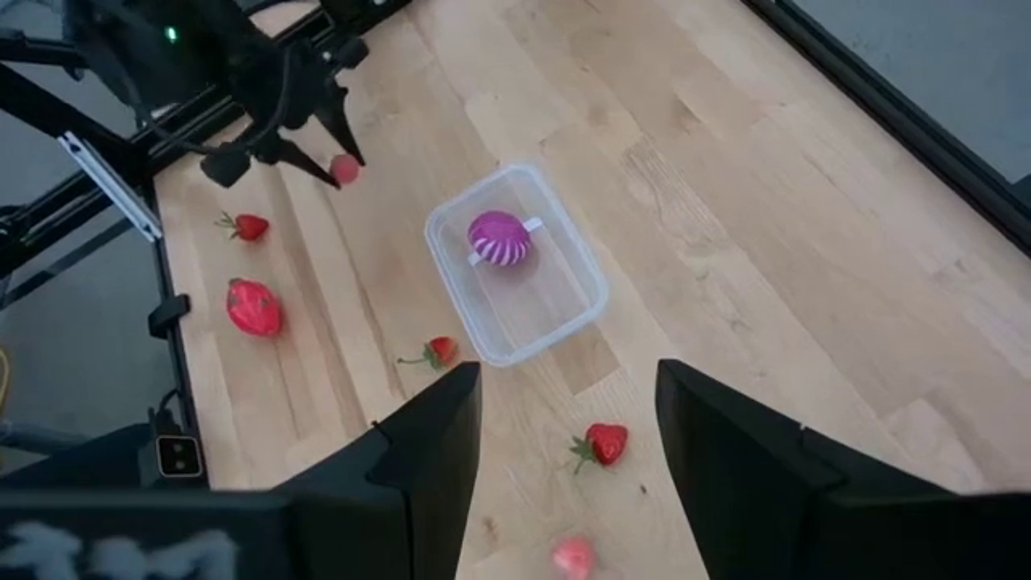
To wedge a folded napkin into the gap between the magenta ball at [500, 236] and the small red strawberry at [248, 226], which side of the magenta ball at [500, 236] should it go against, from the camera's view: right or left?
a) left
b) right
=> a
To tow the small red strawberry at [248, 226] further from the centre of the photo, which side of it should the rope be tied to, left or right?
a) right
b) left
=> b
